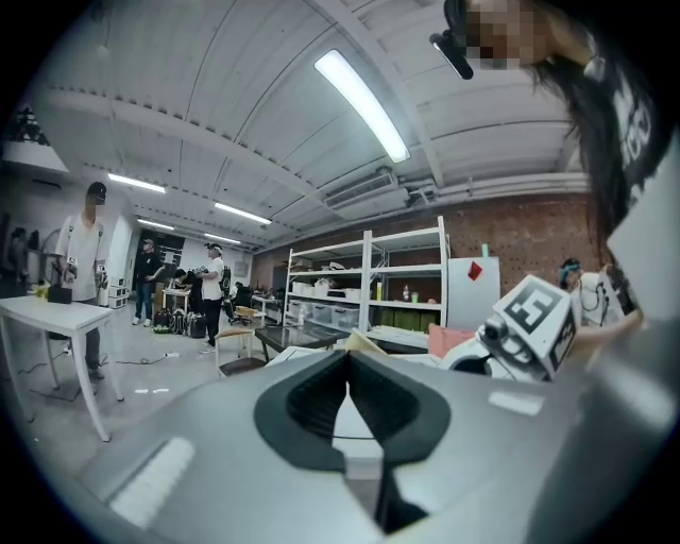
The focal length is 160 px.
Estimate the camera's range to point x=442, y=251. ~63.4 inches
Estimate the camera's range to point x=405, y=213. ~103.9 inches
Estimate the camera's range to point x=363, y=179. ~94.2 inches
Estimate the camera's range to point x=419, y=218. ~97.5 inches
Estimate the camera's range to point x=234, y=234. ~194.0 inches
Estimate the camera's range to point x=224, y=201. ~120.5 inches
